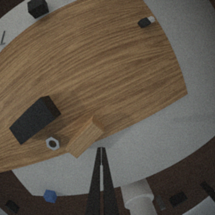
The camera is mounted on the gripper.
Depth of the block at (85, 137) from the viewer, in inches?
That's 6.4 inches.
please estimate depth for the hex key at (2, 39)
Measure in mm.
Its depth is about 139 millimetres.
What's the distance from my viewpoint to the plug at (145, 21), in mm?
About 156 millimetres from the camera.
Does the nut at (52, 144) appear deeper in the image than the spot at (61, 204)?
No.
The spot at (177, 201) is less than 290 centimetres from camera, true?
Yes.
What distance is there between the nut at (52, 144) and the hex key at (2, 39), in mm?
I get 268 millimetres.
